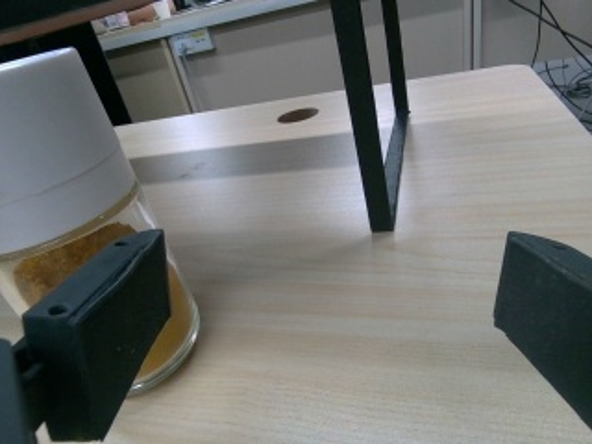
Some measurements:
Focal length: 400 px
Question: What's the z-distance of the spot at (474, 134) from the camera?
[a] 220 mm [b] 152 mm
Answer: [a]

Question: The spot at (2, 126) is how far from the camera?
[a] 71 mm [b] 8 mm [c] 16 mm [d] 34 mm
Answer: [a]

Question: For this image, determine the depth of the spot at (515, 217).
[a] 146 mm [b] 89 mm [c] 240 mm [d] 395 mm
Answer: [a]

Question: Which is more close to camera, the spot at (232, 171) or the spot at (326, 263)?
[a] the spot at (232, 171) [b] the spot at (326, 263)
Answer: [b]

Question: What's the as-the-crow-flies distance from the spot at (2, 126) to the spot at (49, 246)?
[a] 13 mm [b] 25 mm
Answer: [b]

